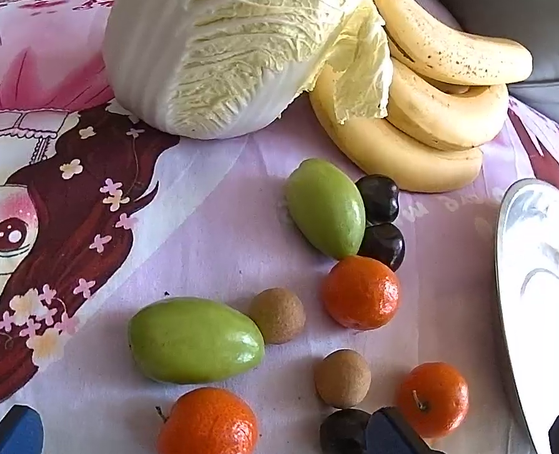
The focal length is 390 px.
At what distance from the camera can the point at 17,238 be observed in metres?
0.160

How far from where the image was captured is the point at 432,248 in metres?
0.236

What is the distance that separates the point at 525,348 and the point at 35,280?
1.013 ft

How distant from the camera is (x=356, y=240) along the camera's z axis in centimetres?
19.2

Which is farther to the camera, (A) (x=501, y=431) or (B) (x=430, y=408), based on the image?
(A) (x=501, y=431)

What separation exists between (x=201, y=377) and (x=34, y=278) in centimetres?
9.5

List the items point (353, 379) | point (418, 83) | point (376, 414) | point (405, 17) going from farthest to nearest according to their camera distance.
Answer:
1. point (418, 83)
2. point (405, 17)
3. point (353, 379)
4. point (376, 414)

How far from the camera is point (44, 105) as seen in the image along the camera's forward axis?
209 mm

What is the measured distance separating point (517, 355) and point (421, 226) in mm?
113

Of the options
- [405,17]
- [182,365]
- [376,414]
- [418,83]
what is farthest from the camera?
[418,83]

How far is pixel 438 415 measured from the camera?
15.6cm

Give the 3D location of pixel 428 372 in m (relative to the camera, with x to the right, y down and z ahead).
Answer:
(0.076, 0.066, 0.168)

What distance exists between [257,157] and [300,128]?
0.139 feet

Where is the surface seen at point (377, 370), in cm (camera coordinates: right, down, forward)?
(5.3, 7.0, 18.3)

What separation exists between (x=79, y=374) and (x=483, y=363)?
0.746ft

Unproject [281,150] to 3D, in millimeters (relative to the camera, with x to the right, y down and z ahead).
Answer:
(2, -47, 233)

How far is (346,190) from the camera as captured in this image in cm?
19.2

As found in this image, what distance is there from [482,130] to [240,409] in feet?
0.770

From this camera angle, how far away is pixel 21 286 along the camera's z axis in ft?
0.492

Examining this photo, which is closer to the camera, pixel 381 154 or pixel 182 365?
pixel 182 365

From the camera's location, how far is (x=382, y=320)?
17.2 centimetres

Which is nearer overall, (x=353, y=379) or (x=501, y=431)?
(x=353, y=379)

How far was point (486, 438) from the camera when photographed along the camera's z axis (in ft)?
0.592
